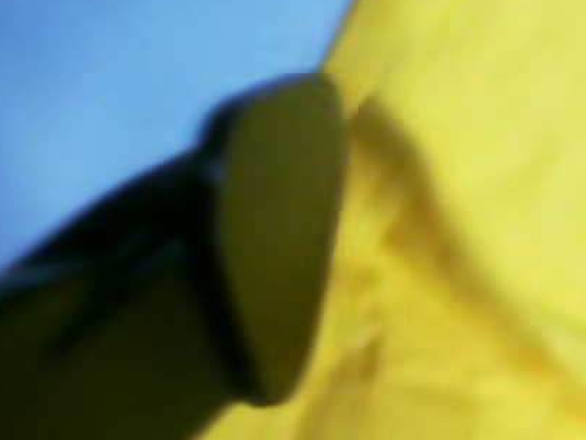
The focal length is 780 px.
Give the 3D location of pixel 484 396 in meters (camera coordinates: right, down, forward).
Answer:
(0.044, 0.041, 0.181)

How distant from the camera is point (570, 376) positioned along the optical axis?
18.0 centimetres

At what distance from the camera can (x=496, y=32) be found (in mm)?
196

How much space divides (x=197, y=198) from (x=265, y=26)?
12.4 cm

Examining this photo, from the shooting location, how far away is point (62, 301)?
73 mm

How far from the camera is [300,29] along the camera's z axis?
7.77 inches

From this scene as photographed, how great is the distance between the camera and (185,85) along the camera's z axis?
0.196m

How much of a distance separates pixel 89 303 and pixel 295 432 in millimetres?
115

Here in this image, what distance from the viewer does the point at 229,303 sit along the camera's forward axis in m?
0.085

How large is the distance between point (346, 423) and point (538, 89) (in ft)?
0.303

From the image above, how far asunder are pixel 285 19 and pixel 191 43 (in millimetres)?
22

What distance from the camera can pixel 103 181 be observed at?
0.193 meters

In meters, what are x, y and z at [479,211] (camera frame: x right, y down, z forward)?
(0.044, -0.002, 0.188)

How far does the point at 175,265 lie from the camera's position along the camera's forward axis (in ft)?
0.267

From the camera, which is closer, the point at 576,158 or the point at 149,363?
the point at 149,363

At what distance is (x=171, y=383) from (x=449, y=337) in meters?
0.109

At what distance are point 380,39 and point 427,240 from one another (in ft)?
0.170

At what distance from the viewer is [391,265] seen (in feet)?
0.614

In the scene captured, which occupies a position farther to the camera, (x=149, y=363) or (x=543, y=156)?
(x=543, y=156)

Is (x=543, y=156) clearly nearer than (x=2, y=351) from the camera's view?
No

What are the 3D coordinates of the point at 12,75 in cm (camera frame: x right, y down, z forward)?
(-5.9, -3.3, 19.8)
